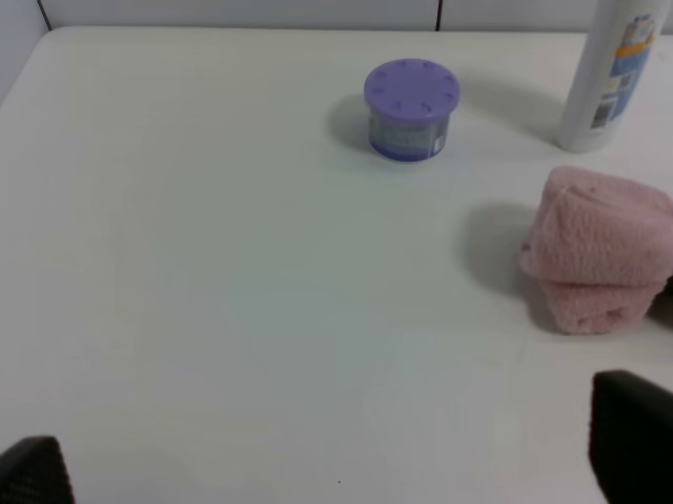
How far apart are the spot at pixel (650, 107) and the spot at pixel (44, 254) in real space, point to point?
about 50.6 cm

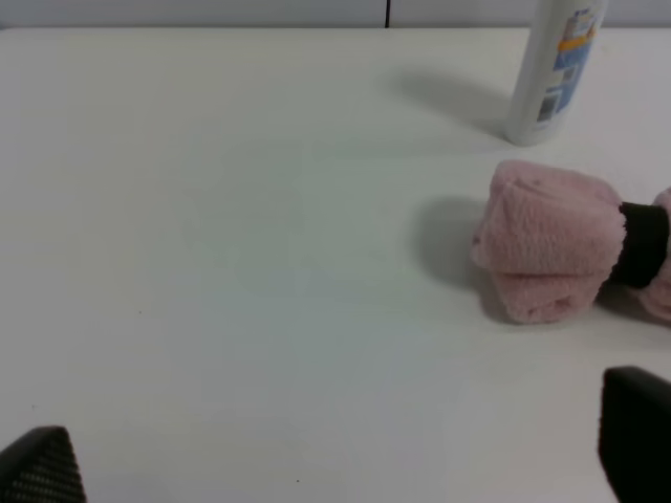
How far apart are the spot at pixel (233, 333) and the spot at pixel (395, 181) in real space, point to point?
about 18.1 cm

